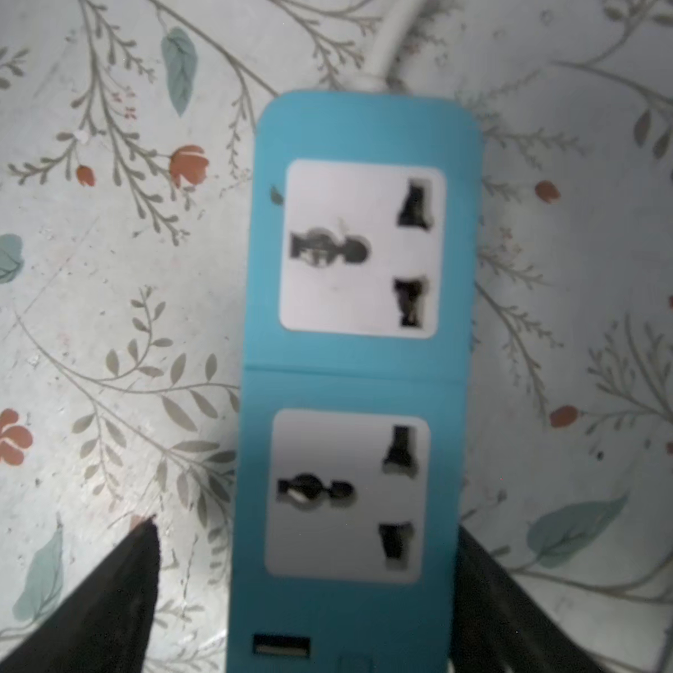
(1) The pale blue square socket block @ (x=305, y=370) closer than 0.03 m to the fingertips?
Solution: no
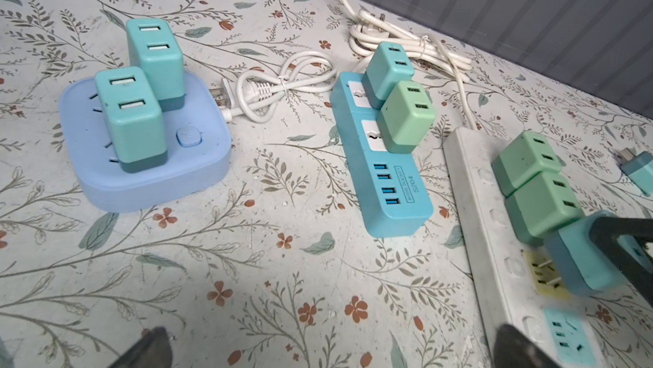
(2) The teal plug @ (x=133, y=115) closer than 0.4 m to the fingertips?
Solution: yes
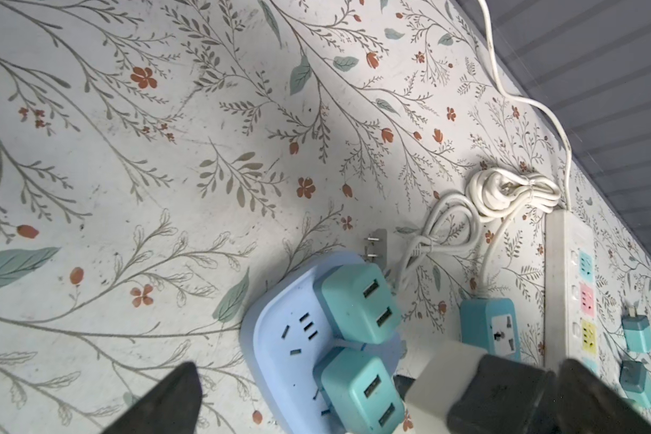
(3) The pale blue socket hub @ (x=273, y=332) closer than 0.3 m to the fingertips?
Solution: yes
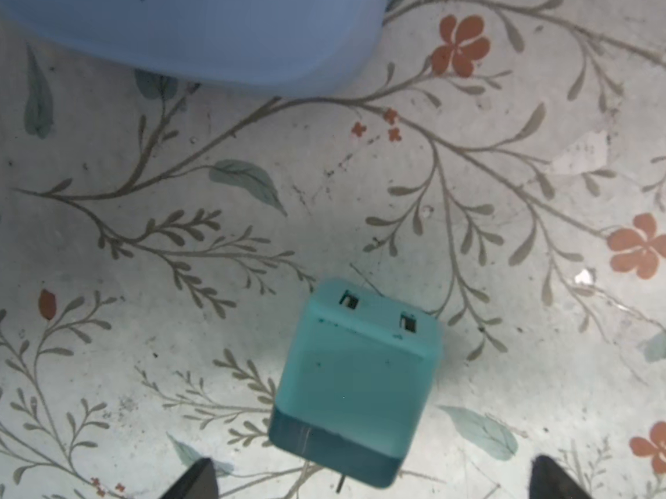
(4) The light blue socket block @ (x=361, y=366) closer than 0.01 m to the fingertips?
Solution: no
